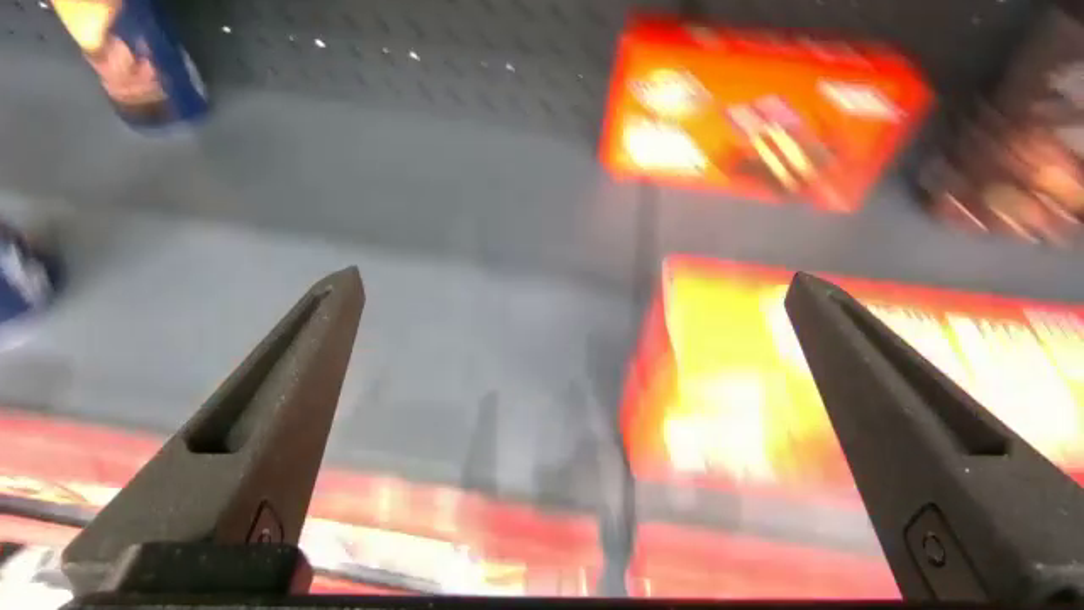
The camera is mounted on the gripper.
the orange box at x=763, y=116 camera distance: 14.5 inches
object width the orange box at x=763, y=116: 4.5 inches
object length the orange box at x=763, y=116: 7.9 inches
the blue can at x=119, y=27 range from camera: 13.8 inches
